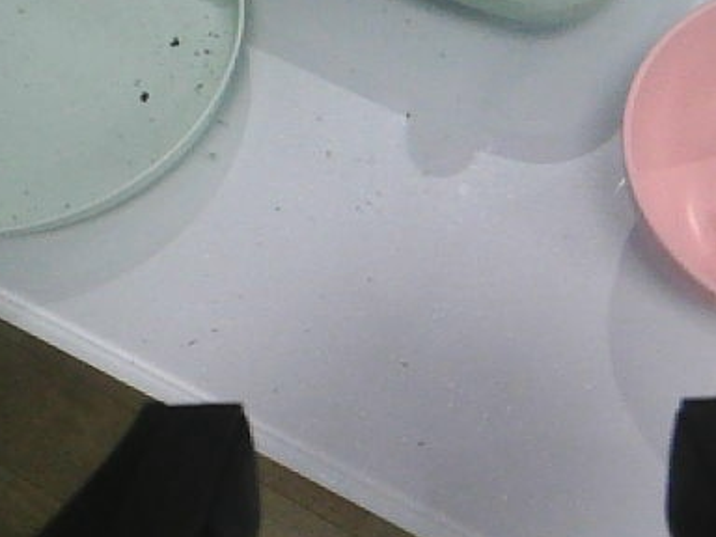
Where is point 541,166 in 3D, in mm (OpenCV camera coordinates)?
(74, -41, 365)

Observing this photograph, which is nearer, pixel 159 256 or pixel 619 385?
pixel 619 385

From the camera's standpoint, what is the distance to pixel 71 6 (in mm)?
415

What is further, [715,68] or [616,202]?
[616,202]

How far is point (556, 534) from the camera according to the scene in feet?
1.03

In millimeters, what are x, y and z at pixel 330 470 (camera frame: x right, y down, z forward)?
(-9, 71, 332)

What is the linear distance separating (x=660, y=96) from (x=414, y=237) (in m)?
0.11

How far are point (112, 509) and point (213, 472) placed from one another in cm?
1.0

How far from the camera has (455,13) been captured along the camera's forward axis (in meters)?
0.40

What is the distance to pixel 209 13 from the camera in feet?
1.32

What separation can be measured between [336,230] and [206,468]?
27.0 centimetres

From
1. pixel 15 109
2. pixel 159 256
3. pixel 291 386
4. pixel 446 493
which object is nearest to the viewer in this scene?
pixel 446 493

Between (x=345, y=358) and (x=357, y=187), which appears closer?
(x=345, y=358)

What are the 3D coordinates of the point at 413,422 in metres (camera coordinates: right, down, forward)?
(0.020, 0.055, 0.333)

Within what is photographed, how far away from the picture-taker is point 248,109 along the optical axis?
0.39 meters

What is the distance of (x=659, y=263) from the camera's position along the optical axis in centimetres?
34.5

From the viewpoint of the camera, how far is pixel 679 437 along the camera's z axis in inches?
4.14

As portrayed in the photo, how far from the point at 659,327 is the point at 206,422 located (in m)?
0.27

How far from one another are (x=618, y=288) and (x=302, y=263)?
0.12 metres

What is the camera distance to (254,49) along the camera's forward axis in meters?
0.40

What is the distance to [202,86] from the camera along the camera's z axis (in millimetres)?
389

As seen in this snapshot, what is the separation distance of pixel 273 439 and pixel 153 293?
2.93 inches

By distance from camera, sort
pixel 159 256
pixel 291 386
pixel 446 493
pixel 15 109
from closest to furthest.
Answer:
pixel 446 493
pixel 291 386
pixel 159 256
pixel 15 109
